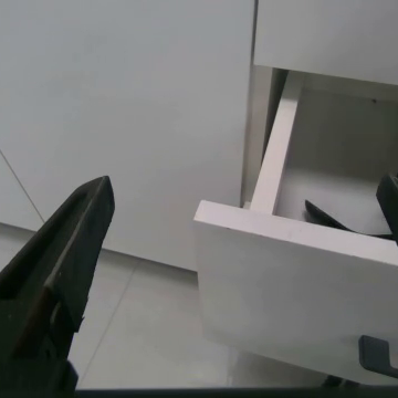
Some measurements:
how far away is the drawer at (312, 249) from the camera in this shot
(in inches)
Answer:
8.1 inches
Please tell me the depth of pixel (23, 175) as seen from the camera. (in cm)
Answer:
61.6 centimeters
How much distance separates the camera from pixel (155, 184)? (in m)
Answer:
0.532 meters
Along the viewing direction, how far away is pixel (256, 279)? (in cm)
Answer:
25.0 centimeters
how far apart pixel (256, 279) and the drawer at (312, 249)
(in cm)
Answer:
5.8 centimeters
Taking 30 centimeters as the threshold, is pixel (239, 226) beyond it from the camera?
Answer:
no
